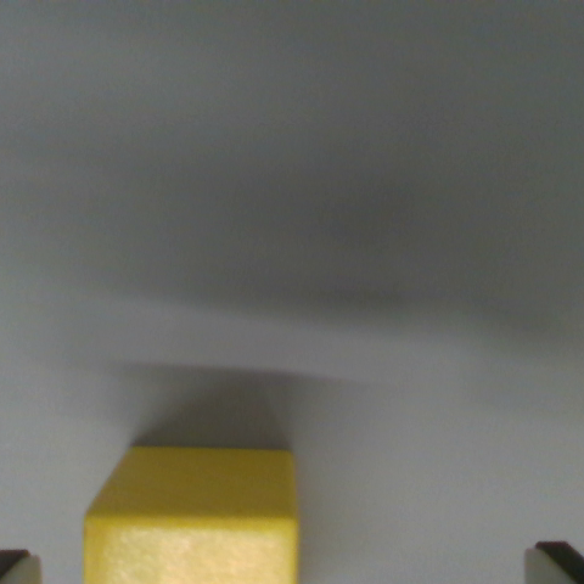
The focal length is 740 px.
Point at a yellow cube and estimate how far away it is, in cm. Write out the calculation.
Location: (181, 516)
Edges: (86, 515), (296, 515)
Apparent size = 296 − 86 = 210 px
Physical size ≈ 4.2 cm
Depth = focal length × physical size / apparent size = 740 × 4.2 / 210 = 14.8 cm
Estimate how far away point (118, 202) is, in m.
0.187
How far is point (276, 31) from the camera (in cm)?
18.3
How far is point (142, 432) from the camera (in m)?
0.193
